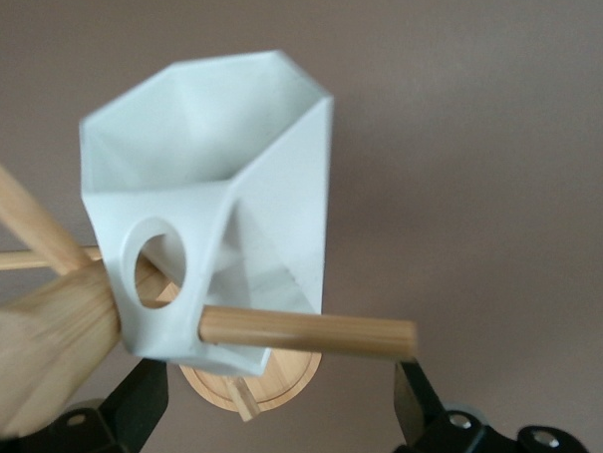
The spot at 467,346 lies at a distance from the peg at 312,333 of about 37.1 cm.
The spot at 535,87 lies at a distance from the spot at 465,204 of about 13.9 cm.
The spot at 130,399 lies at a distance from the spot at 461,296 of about 35.8 cm.
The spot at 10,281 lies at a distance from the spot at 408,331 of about 37.9 cm.
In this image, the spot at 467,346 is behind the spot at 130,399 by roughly 28.8 cm.
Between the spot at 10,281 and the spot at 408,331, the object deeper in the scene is the spot at 10,281.
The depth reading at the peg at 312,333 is 9.4 cm.
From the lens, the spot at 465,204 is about 39.2 cm away.
